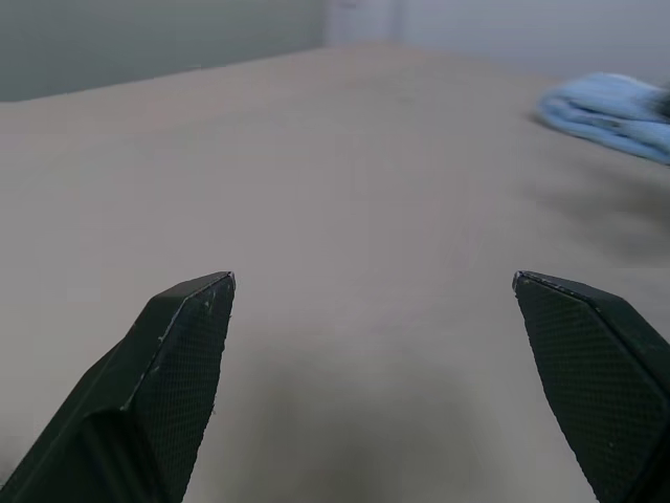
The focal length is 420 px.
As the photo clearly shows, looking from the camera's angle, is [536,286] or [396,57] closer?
[536,286]

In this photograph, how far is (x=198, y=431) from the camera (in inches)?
3.03

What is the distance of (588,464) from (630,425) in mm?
15

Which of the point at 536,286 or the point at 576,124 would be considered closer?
the point at 536,286

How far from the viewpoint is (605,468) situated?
69mm

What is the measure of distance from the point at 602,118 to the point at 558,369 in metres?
0.484

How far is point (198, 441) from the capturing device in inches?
3.03

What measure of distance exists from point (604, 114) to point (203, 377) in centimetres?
53.4

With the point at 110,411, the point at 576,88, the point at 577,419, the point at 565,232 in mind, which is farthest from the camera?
the point at 576,88

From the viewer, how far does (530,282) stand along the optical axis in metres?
0.095

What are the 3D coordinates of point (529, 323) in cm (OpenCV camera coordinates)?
(4.6, 1.7, 9.7)

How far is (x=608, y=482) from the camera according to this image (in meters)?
0.068

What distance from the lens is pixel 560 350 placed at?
83 millimetres

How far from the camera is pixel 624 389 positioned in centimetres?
6.4

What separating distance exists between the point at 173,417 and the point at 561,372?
0.241 feet

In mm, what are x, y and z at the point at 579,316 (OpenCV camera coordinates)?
(45, 12, 76)

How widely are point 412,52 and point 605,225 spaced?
2.213ft

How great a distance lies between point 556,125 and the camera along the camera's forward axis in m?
0.476

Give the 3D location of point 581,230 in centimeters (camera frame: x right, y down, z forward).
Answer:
(17.5, -1.7, 28.9)

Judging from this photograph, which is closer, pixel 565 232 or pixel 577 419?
pixel 577 419

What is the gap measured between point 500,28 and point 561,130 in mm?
549

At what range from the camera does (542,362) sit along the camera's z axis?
90 millimetres

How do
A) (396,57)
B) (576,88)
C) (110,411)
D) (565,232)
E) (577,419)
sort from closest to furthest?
(110,411) < (577,419) < (565,232) < (576,88) < (396,57)
